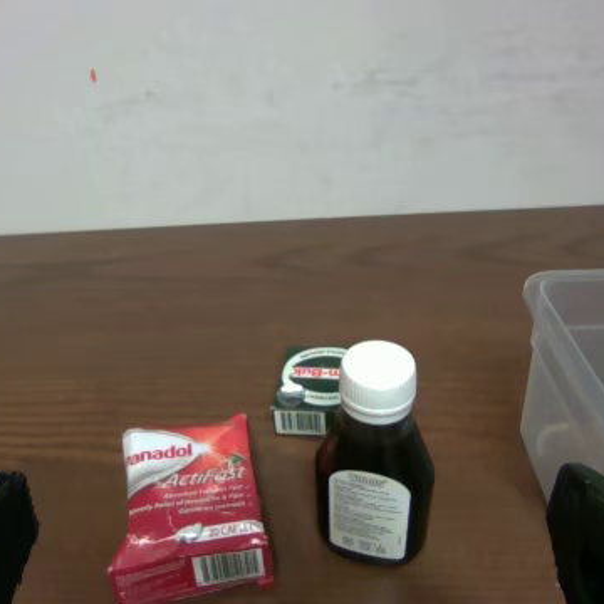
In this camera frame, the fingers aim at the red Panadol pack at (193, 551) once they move down.
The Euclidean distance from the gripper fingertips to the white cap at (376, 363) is 12.6 centimetres.
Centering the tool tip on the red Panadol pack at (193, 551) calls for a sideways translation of 3.6 centimetres left.
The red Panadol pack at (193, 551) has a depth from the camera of 23.7 centimetres.
